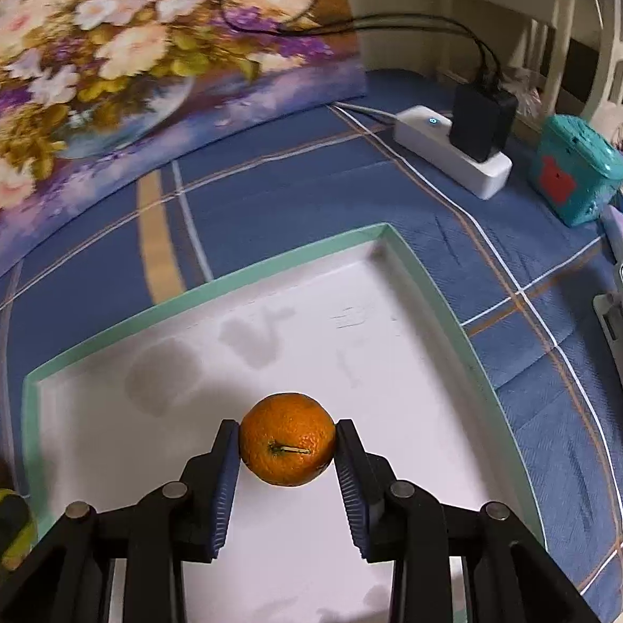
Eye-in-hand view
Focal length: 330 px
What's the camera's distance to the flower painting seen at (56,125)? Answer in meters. ~0.219 m
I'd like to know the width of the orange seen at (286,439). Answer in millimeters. ~31 mm
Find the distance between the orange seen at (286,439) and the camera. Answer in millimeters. ~97 mm
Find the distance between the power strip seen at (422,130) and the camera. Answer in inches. ~9.1 in
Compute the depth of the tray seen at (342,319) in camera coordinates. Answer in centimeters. ~20.0 cm
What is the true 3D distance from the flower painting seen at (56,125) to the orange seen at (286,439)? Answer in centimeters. ~37.3 cm
